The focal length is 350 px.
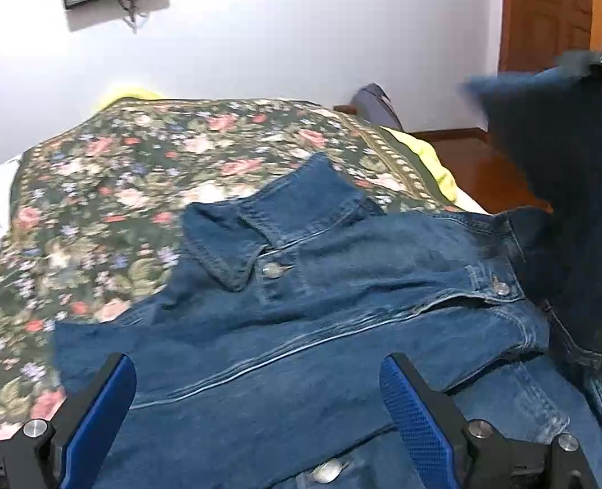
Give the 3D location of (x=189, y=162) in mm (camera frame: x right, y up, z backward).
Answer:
(-199, 151, -595)

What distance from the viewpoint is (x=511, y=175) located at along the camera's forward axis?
5.675 feet

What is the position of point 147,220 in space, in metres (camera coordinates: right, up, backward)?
(-0.184, 0.031, -0.389)

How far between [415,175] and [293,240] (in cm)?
26.5

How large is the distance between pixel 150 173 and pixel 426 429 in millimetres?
595

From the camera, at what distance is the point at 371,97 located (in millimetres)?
1513

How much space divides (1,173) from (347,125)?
29.59 inches

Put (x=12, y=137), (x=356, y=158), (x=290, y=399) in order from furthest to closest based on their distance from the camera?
(x=12, y=137), (x=356, y=158), (x=290, y=399)

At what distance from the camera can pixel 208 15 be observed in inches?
45.27

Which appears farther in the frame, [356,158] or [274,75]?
[274,75]

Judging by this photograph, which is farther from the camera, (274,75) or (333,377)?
(274,75)

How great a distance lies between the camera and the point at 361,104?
1.53 meters

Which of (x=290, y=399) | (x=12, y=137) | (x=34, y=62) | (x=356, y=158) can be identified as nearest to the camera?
(x=290, y=399)

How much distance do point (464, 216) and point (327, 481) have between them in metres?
0.29

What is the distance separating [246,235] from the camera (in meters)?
0.35

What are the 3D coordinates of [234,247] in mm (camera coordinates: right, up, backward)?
(-65, -2, -334)

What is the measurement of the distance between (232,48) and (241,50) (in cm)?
4.0

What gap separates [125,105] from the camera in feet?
2.11

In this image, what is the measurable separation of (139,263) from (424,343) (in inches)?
12.21

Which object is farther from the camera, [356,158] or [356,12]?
[356,12]

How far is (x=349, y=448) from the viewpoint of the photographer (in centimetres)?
20.1

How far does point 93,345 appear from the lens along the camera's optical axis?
10.98 inches

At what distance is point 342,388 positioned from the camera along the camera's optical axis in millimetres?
236
